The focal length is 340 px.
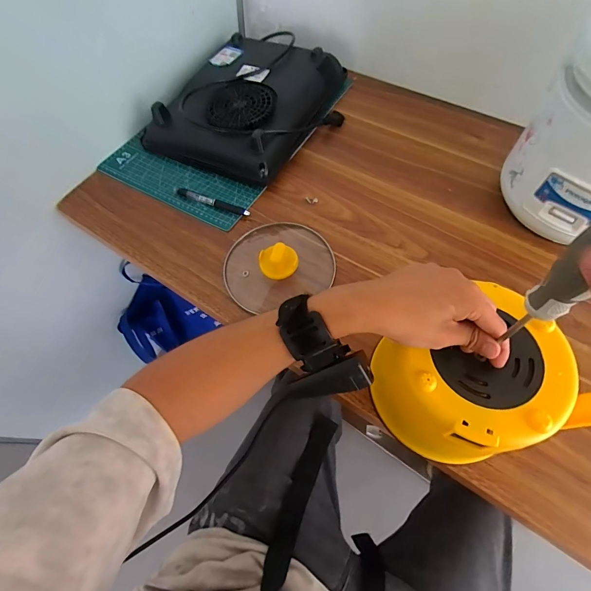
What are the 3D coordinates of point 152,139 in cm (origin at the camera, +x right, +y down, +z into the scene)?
(-26.4, -28.9, 62.2)

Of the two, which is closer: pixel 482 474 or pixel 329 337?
pixel 329 337

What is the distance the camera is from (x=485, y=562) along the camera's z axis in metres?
0.48

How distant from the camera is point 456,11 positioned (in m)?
0.61

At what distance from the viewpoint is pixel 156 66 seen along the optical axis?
0.64 metres

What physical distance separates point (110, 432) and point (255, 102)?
0.56 meters

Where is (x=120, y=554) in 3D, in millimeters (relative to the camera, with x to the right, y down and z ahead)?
(-123, 182, 236)

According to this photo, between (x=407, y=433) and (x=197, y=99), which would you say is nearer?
(x=407, y=433)

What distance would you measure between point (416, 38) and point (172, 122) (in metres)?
0.50

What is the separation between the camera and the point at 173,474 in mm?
284

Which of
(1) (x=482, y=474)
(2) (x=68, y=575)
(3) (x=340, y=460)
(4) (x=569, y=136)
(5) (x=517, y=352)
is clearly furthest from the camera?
(3) (x=340, y=460)

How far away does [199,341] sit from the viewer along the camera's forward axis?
0.29 meters

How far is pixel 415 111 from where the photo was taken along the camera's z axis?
67.7 cm

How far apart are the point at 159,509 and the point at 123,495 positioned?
7.7 cm

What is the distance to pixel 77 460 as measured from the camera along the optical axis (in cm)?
23.3

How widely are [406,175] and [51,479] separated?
0.60m

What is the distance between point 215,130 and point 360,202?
10.98 inches

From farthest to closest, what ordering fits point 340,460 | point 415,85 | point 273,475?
point 340,460 → point 415,85 → point 273,475

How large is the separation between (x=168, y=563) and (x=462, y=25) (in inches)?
39.17

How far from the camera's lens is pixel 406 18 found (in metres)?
0.64

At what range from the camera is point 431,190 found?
0.57 m

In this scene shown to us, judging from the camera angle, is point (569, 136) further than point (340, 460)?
No

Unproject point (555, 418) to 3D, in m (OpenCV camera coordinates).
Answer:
(0.212, 0.100, 0.273)
